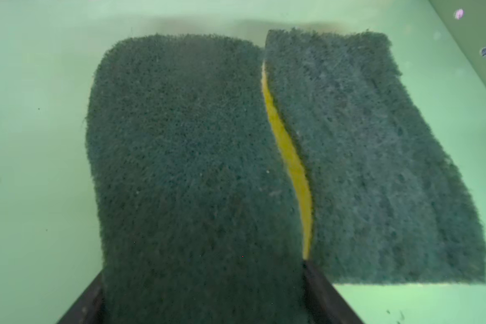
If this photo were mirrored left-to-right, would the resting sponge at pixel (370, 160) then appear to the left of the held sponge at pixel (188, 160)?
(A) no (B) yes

(B) yes

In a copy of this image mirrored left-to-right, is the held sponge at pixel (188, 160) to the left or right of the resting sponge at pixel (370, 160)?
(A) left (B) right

(B) right

